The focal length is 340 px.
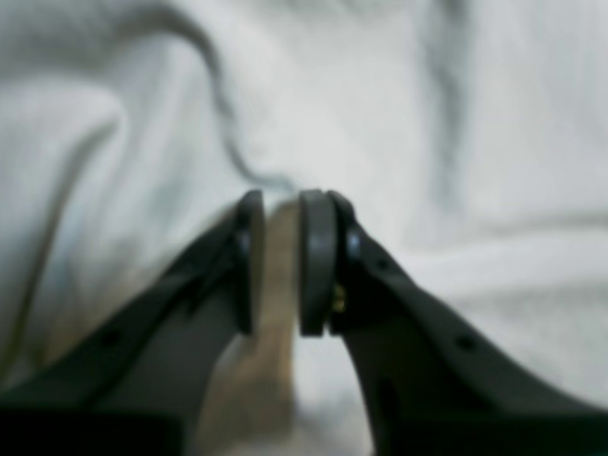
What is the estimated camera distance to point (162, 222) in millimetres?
123

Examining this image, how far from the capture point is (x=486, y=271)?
0.462 feet

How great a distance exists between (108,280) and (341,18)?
123 millimetres

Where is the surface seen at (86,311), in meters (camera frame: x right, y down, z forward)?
(-0.081, 0.031, 0.124)

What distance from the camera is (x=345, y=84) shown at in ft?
0.401

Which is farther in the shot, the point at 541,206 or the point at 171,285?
the point at 541,206

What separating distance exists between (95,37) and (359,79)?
87 millimetres

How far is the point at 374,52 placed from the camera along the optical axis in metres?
0.120

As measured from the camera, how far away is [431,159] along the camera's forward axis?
129mm

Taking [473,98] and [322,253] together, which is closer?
[322,253]

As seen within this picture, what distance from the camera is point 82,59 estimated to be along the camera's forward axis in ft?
0.357

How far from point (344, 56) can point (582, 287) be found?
0.436 ft

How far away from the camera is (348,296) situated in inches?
3.69

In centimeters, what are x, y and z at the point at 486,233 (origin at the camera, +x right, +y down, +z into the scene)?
(7.0, 0.2, 13.7)

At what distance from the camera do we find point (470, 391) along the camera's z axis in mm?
53

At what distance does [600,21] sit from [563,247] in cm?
8.2

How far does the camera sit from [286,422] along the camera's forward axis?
141mm

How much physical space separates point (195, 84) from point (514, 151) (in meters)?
0.117

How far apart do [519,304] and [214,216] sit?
128 mm

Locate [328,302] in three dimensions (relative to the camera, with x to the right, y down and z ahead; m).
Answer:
(0.007, 0.021, 0.097)

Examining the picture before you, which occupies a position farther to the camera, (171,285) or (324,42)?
(324,42)
